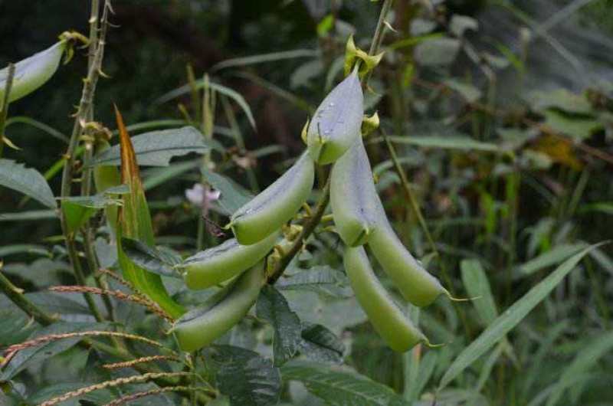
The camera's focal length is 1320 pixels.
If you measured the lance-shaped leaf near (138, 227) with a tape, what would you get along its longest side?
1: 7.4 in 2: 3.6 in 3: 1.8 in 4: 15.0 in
2
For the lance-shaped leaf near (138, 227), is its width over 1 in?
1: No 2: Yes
1
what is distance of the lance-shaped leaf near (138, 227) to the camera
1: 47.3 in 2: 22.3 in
2
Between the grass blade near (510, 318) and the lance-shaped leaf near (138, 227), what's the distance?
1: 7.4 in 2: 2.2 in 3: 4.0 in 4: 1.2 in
1
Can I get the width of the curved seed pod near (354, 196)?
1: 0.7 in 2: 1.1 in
1
